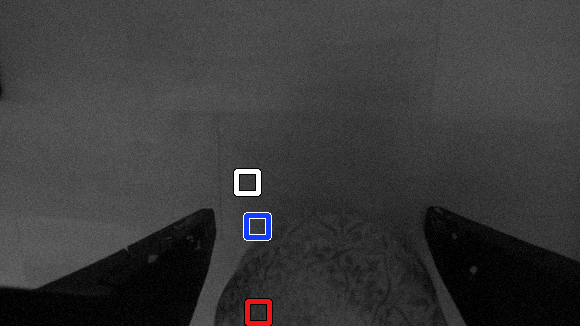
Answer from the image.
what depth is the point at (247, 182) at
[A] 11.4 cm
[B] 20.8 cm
A
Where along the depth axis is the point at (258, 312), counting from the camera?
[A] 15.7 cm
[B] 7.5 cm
B
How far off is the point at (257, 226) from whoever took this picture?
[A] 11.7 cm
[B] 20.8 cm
A
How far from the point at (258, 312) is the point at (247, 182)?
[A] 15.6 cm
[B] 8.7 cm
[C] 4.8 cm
C
